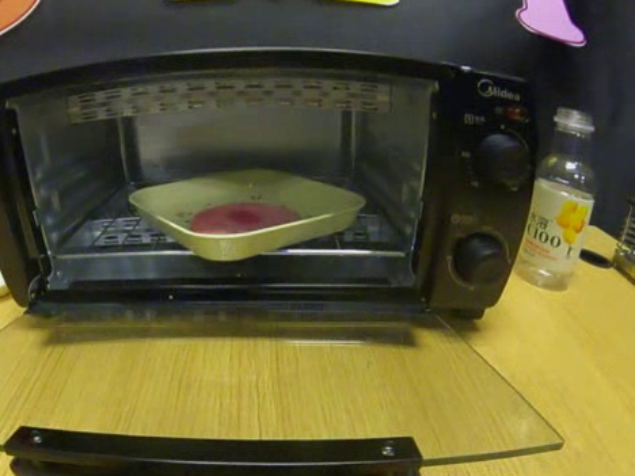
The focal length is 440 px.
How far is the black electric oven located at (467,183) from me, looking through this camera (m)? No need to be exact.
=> 0.23 metres.
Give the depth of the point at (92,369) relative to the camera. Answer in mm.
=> 214 millimetres.
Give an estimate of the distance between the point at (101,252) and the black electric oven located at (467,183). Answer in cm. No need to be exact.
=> 22 centimetres.
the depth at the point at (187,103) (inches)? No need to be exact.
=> 11 inches.
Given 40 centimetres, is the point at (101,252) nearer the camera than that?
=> Yep.
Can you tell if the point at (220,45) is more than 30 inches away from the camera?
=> Nope.
